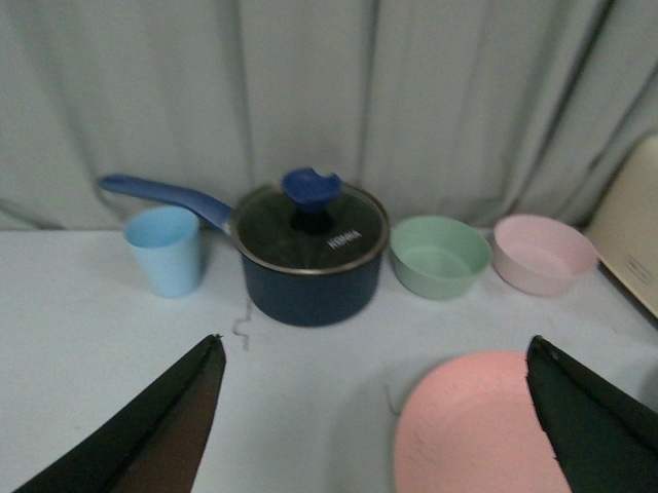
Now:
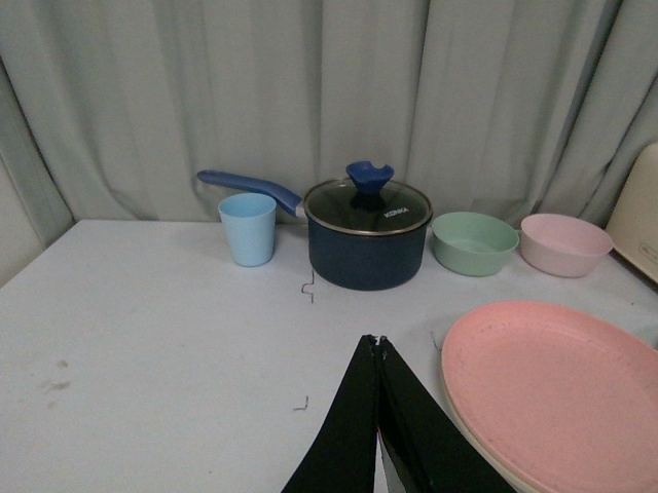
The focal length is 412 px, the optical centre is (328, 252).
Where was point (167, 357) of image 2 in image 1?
[55, 448]
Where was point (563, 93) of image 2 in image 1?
[553, 79]
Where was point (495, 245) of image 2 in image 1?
[464, 257]
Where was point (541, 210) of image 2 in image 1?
[518, 209]
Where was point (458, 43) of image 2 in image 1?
[422, 15]
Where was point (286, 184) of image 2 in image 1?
[214, 189]
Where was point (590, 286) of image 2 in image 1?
[570, 306]
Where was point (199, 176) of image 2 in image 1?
[102, 183]
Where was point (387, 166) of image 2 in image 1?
[333, 176]
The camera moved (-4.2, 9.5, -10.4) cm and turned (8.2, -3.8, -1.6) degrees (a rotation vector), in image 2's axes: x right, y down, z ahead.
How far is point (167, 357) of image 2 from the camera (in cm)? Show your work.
Match in image 1: (55, 448)
Lens distortion: small
Corrected for the turn = (55, 448) rotated by (-8.2, 3.8, 1.6) degrees = (67, 508)
Disparity in y = 508 - 357 = 151 px
Pixels from centre = 508 - 252 = 256 px
Depth = (focal length * move down - pixels from centre * move ahead) / disparity = (412 * 9.5 - 256 * (-10.4)) / 151 = (3914 - (-2662.4)) / 151 = 6576.4 / 151 = 43.6 cm
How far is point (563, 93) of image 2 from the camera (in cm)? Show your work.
Match in image 1: (553, 79)
Lens distortion: small
Corrected for the turn = (553, 79) rotated by (-8.2, 3.8, 1.6) degrees = (582, 146)
Disparity in y = 146 - 93 = 53 px
Pixels from centre = 146 - 252 = -106 px
Depth = (focal length * move down - pixels from centre * move ahead) / disparity = (412 * 9.5 - (-106) * (-10.4)) / 53 = (3914 - 1102.4) / 53 = 2811.6 / 53 = 53.0 cm
